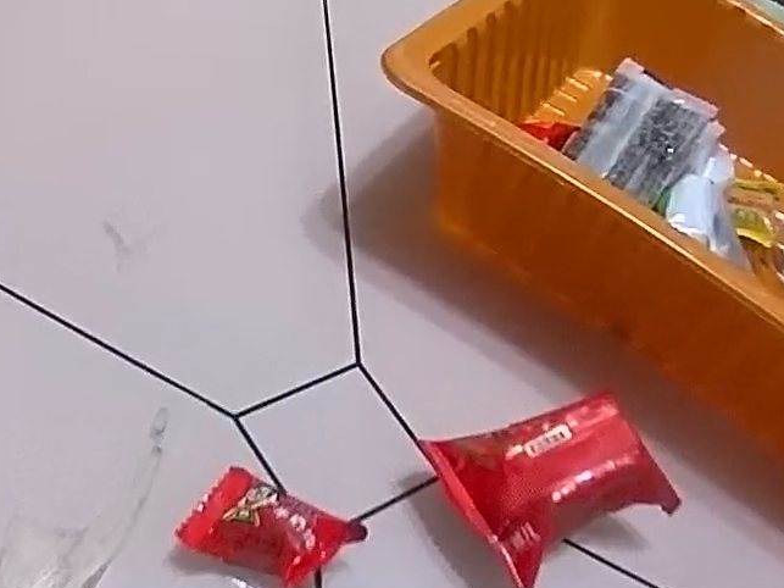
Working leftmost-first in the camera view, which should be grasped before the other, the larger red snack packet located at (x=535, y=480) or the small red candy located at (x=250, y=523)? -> The small red candy.
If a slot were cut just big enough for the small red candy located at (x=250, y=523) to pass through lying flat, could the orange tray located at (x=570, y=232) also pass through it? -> No.
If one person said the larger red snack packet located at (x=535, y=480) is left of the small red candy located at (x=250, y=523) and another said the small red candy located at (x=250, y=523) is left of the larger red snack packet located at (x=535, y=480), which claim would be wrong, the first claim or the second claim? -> The first claim.
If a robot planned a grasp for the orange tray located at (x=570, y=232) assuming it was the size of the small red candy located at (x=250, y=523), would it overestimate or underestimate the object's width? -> Underestimate.
